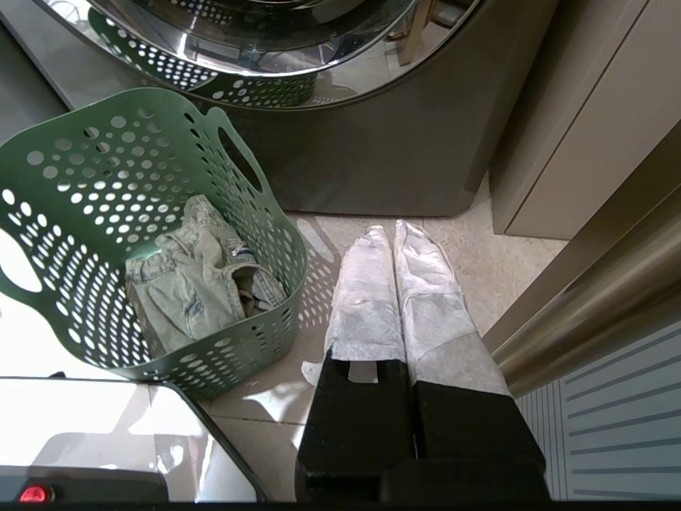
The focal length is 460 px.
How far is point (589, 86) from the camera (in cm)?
54.5
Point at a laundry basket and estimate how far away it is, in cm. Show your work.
Position in the image: (110, 143)
Endpoints: (61, 115), (222, 392)
Size in pixels = √((222 - 61)² + (392 - 115)²) = 320 px
Physical size ≈ 43.5 cm
Depth = focal length · physical size / size in pixels = 460 · 43.5 / 320 = 62.5 cm
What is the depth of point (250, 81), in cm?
56.4
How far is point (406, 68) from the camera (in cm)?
53.9
